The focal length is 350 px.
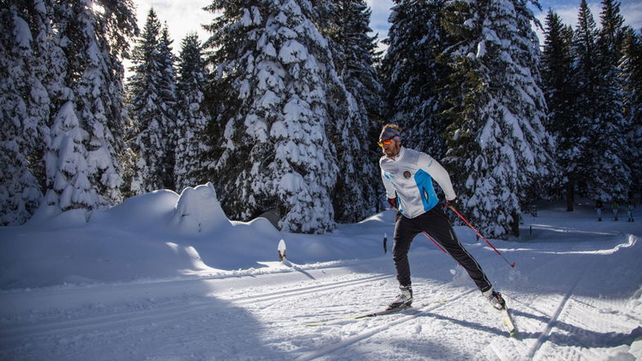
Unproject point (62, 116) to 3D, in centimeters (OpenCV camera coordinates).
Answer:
(-786, -194, 1071)

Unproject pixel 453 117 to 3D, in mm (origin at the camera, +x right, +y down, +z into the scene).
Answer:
(6200, -2947, 16484)

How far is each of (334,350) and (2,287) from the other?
5.12 meters

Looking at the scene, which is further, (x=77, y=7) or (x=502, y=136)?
(x=502, y=136)

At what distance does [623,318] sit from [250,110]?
1117cm

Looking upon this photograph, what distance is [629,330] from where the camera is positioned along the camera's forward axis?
10.3 ft

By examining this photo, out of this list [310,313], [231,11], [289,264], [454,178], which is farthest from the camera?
[454,178]

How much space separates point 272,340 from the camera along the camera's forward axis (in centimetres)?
312

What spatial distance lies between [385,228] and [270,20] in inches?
349

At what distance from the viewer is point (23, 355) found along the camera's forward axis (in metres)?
2.81

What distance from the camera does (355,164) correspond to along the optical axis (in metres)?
19.2

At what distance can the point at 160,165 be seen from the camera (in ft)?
93.1

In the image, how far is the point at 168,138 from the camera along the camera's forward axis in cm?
2919

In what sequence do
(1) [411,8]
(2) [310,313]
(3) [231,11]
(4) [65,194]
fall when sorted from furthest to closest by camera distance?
(1) [411,8] → (3) [231,11] → (4) [65,194] → (2) [310,313]

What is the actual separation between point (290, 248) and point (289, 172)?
11.8ft

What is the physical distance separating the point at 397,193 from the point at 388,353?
207 cm

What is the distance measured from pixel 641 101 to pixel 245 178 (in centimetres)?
3647

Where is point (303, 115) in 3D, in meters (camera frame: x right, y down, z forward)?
(-0.63, -2.27, 12.36)

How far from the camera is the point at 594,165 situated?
28.3 metres

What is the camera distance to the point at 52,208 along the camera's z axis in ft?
30.3

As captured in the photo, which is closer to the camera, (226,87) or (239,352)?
(239,352)

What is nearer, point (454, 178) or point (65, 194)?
point (65, 194)

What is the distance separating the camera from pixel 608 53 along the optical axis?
33125 mm
